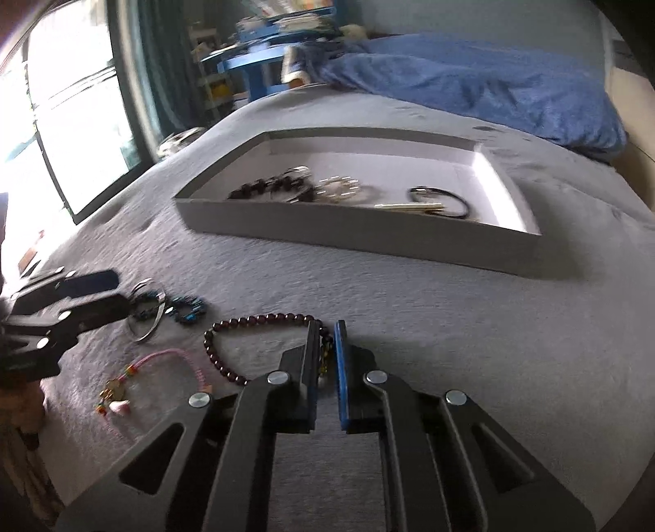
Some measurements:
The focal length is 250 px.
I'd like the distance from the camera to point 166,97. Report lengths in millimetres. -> Around 1225 millimetres
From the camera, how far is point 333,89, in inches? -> Around 30.8 inches
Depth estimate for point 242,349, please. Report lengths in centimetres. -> Around 12.8 centimetres
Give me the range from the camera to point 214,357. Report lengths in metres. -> Around 0.122 metres
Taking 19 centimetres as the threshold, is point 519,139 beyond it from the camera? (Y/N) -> Y
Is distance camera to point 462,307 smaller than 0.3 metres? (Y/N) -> Y
